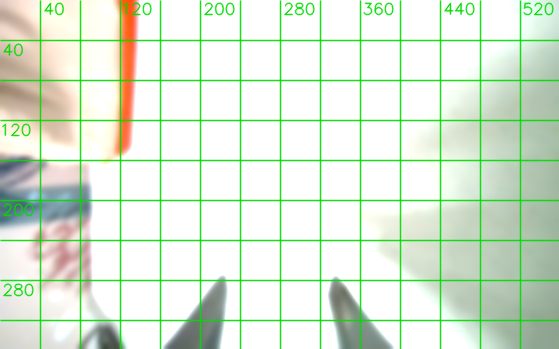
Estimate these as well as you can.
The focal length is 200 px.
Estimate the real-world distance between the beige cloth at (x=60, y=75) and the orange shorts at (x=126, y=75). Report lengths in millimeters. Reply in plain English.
Roughly 76 mm in a straight line.
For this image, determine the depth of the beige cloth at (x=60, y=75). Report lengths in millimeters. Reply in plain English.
Around 262 mm.
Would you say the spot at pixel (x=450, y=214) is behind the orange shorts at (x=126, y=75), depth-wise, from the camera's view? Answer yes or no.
No.
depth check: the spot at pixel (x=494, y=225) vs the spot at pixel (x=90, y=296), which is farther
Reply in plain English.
The spot at pixel (x=90, y=296), I'd say.
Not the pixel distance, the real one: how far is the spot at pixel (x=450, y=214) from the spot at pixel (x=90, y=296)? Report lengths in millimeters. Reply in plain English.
It comes to 807 mm.
